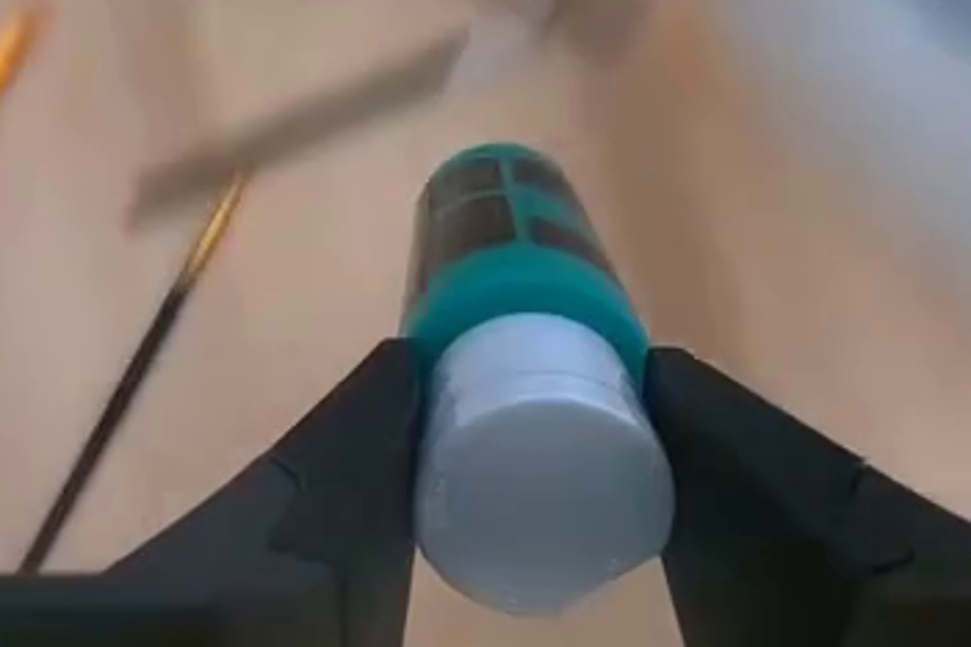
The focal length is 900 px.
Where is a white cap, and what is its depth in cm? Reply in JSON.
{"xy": [543, 501], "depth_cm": 8.6}
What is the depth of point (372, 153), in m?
0.269
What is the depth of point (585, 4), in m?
0.278
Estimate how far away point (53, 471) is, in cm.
25.4
